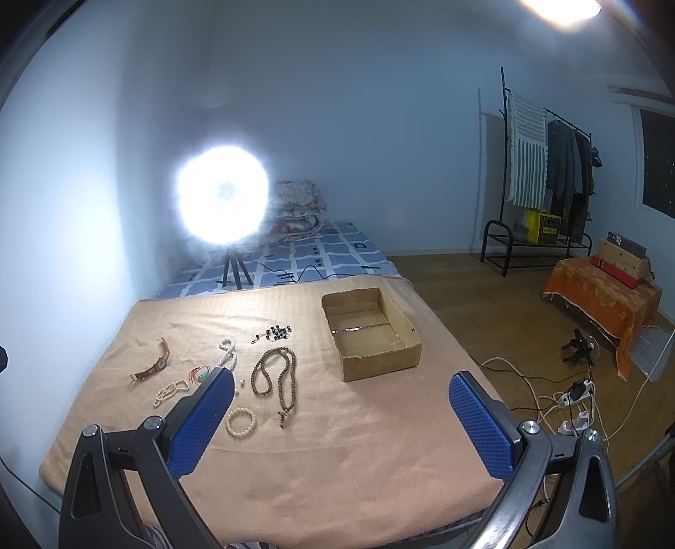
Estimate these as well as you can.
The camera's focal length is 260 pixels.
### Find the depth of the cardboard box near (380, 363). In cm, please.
About 48.1 centimetres.

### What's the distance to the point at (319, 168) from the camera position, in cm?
About 170.5 centimetres.

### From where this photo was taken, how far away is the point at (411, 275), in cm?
About 176.7 centimetres.

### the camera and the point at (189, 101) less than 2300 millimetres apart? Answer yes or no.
Yes.

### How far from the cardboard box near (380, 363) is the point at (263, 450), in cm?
About 26.6 centimetres.

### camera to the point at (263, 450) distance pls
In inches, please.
About 13.7 inches.

